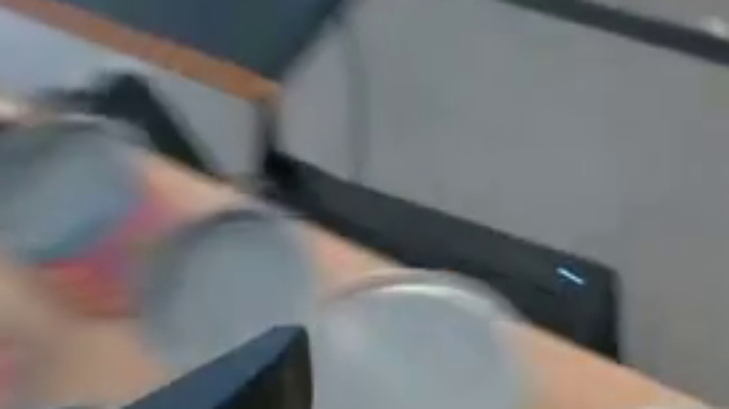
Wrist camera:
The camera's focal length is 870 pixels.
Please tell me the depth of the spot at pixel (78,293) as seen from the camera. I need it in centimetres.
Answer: 36.5 centimetres.
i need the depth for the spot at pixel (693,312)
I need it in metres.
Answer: 1.363 metres.
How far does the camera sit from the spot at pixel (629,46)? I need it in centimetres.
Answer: 171.5 centimetres.
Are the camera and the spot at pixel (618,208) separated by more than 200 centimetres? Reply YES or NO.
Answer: NO.
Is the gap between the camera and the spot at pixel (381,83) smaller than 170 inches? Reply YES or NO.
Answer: YES.
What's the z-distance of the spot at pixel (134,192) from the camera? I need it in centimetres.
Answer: 35.7 centimetres.
